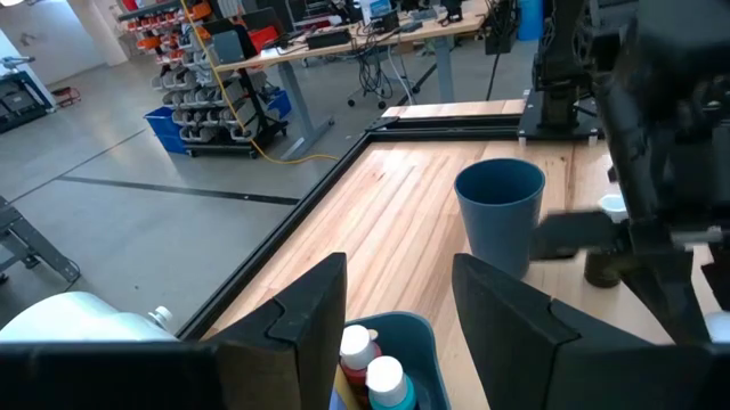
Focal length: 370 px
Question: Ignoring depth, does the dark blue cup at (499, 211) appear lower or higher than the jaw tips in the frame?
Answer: Higher.

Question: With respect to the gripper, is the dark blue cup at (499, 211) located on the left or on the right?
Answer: Right.

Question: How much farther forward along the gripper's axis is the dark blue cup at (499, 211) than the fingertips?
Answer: 9.0 in.

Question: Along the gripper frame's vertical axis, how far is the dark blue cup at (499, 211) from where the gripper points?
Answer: Down by 2.6 in.

